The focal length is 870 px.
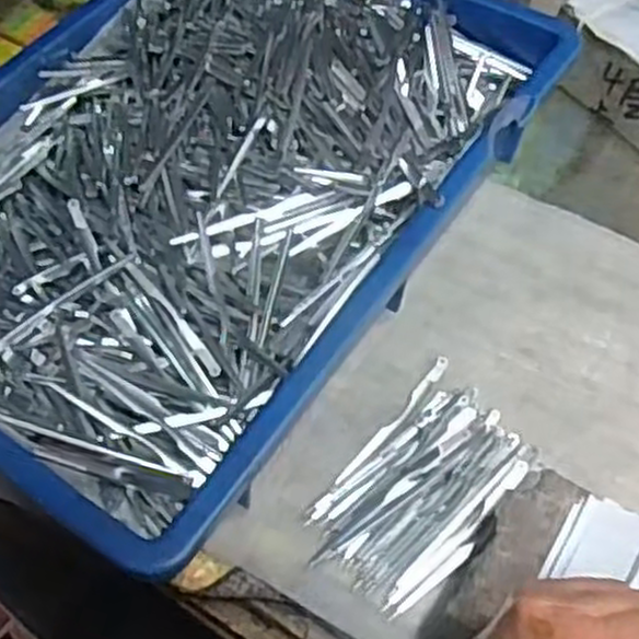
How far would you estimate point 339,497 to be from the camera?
1.498 ft

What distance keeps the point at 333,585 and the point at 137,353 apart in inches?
6.21

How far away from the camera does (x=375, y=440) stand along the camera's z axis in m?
0.473

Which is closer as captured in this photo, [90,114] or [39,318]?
[39,318]

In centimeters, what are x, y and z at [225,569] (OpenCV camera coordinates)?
(-4.7, 12.3, 43.8)

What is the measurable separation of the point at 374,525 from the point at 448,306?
0.144 metres

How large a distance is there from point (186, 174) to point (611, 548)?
29.5 cm

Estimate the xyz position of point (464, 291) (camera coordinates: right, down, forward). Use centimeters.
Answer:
(8.6, -1.7, 53.4)

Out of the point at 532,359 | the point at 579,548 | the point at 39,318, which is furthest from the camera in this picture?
the point at 532,359

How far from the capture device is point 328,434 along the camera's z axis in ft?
1.556

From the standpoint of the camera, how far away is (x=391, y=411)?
1.591 feet

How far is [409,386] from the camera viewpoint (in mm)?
495

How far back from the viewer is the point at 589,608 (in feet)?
1.044

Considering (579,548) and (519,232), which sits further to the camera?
(519,232)

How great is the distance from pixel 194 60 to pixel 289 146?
0.087 m

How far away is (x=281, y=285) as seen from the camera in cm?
48.7

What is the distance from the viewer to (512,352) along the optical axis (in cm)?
51.2

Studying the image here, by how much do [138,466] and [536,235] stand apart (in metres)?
0.287

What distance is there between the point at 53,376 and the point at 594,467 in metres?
0.287

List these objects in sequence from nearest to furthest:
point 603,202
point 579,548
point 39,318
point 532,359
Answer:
point 579,548 → point 39,318 → point 532,359 → point 603,202

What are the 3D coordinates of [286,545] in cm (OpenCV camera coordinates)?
(-1.7, 11.3, 44.4)

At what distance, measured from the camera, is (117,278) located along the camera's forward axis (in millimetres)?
479
